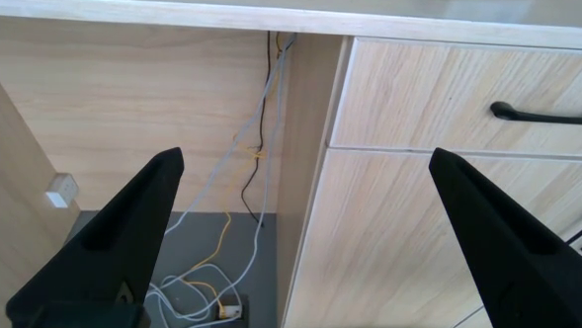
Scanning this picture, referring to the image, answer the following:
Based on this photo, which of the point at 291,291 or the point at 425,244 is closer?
the point at 425,244

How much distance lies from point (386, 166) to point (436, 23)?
0.180 metres

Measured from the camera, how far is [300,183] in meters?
0.536

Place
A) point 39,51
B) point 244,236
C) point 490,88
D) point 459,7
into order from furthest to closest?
point 244,236
point 39,51
point 490,88
point 459,7

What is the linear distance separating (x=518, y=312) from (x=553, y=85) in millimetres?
351

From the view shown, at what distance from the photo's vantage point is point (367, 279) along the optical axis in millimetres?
607

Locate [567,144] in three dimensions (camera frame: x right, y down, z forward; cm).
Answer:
(34.6, -2.4, 41.3)

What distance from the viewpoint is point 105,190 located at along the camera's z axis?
3.727 feet

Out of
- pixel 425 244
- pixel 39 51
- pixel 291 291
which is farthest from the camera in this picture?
pixel 39 51

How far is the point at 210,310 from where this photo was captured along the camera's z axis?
3.281 feet

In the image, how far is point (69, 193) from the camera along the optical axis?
1.080 m

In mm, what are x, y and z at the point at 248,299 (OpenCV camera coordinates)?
(-138, 441, 1033)

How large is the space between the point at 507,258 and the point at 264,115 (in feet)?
2.783

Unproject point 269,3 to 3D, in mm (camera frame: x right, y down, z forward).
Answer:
(-18, -127, 262)

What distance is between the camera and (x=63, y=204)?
1066 millimetres

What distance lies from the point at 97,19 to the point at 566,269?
0.324 metres

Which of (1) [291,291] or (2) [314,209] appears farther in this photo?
(1) [291,291]

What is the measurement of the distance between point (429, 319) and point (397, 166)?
0.549 m

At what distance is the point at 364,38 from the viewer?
11.21 inches

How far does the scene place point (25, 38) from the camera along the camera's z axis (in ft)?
2.474

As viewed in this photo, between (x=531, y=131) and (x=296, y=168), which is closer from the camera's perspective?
(x=531, y=131)

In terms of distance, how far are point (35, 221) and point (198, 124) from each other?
58.2 cm

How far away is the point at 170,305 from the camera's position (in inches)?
39.40
